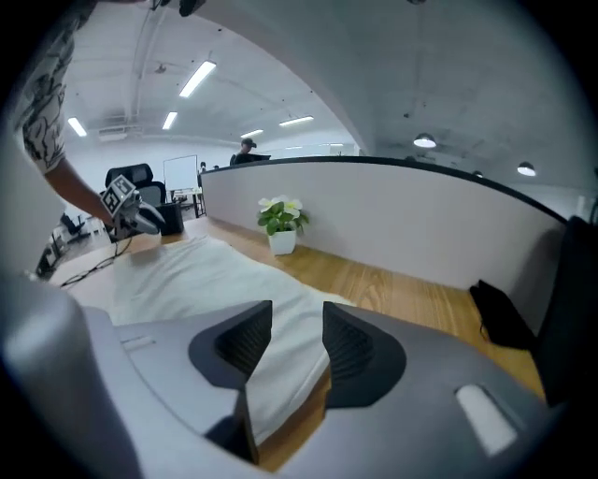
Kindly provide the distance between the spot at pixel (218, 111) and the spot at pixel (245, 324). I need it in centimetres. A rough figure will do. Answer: 586
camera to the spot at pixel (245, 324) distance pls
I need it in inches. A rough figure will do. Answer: 3
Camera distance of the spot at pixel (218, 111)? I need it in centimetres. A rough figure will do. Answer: 338
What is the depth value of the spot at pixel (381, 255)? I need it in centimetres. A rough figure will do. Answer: 30
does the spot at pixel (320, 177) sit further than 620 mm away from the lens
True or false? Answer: False.
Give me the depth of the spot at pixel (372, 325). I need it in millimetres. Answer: 66
